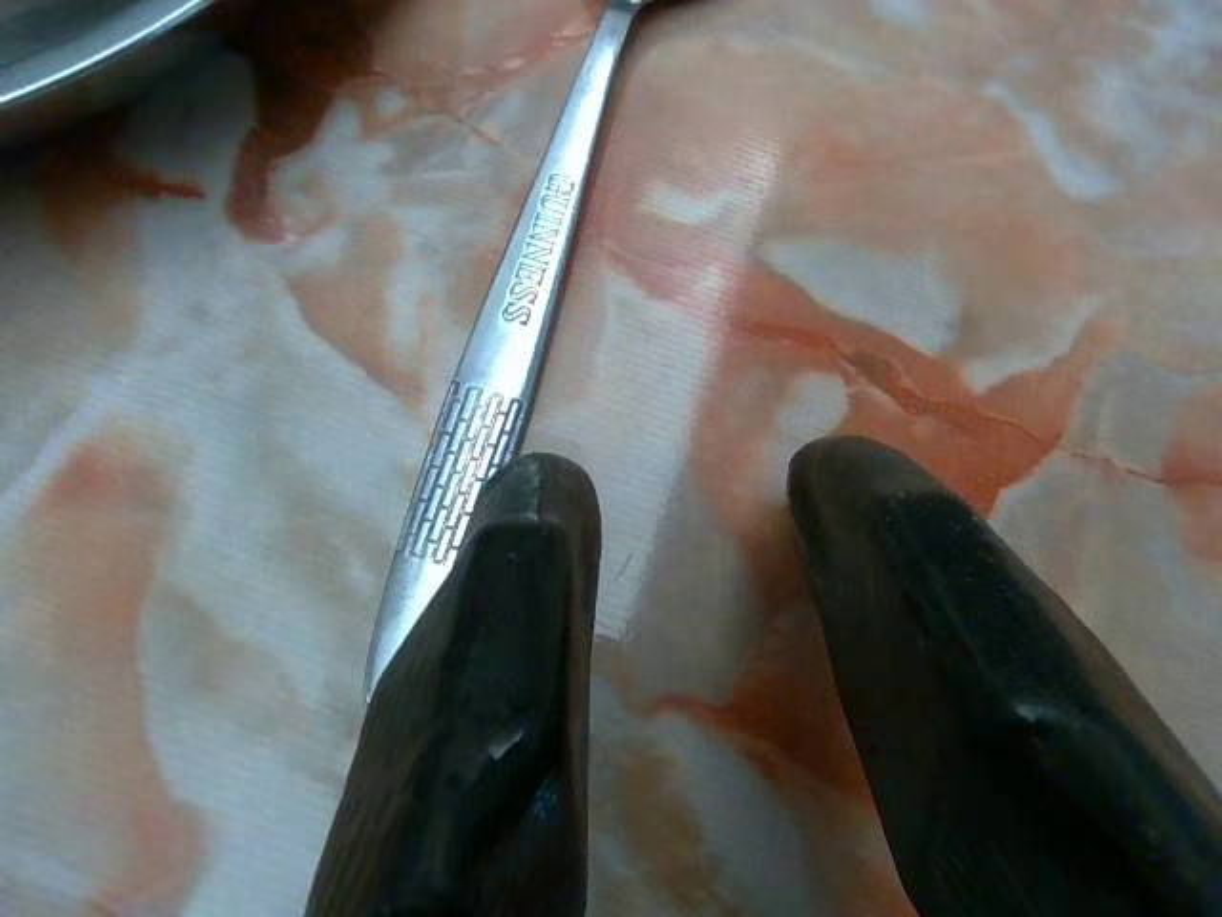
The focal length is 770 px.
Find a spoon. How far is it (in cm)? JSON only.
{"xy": [526, 289], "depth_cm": 11.9}
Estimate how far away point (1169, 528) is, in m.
0.119
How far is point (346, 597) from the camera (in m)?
0.103
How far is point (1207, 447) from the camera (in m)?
0.124
